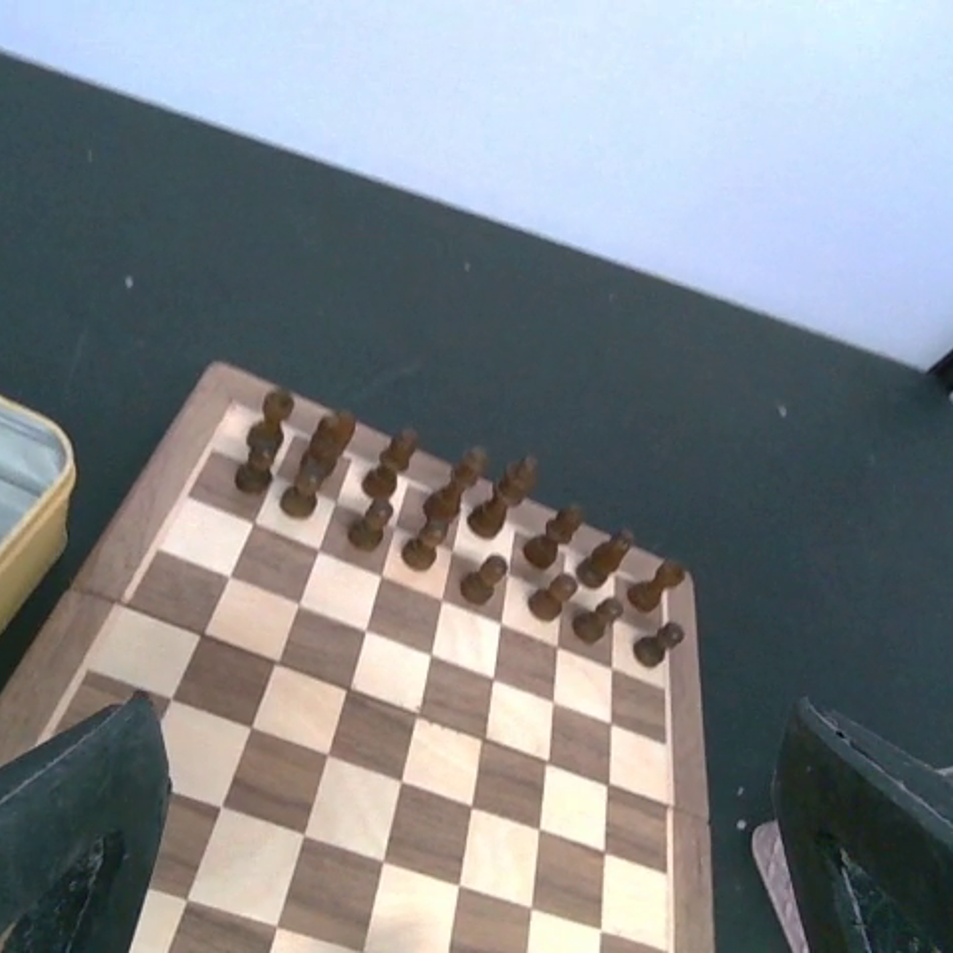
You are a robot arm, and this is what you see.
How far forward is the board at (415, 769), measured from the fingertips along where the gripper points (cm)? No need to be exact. approximately 15 centimetres
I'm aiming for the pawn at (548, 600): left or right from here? right
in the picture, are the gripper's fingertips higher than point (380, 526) no
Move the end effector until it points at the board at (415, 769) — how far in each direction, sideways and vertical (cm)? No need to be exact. left: 2 centimetres and down: 16 centimetres
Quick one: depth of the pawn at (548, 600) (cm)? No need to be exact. approximately 37 centimetres
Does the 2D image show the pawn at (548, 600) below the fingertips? no
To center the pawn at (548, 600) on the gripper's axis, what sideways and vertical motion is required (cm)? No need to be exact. right: 3 centimetres and down: 14 centimetres
